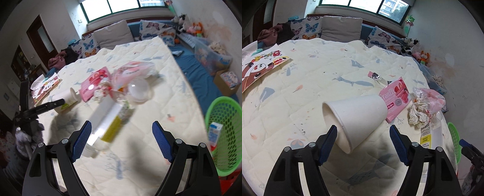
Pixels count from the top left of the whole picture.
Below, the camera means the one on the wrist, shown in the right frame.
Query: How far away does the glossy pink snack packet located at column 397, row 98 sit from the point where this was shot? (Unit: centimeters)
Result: 19.9
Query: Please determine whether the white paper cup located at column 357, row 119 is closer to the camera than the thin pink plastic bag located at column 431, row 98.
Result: Yes
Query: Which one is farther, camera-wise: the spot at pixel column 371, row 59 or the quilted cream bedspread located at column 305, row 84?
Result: spot at pixel column 371, row 59
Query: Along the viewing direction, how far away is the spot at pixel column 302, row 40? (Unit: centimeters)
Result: 30.0
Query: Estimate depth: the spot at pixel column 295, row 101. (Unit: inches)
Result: 5.9
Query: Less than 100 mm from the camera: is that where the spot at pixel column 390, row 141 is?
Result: No
